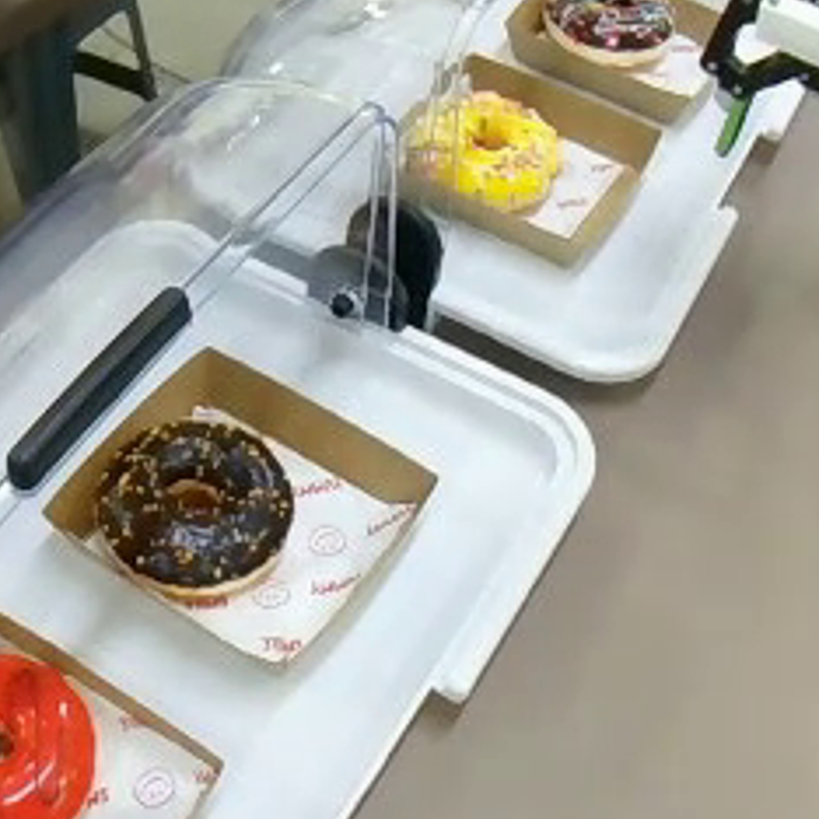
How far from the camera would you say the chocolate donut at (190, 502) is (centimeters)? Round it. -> I'd estimate 59 centimeters.
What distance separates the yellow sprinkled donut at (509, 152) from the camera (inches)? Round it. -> Maybe 29 inches.
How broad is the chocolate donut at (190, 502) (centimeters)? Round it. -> Approximately 9 centimeters.
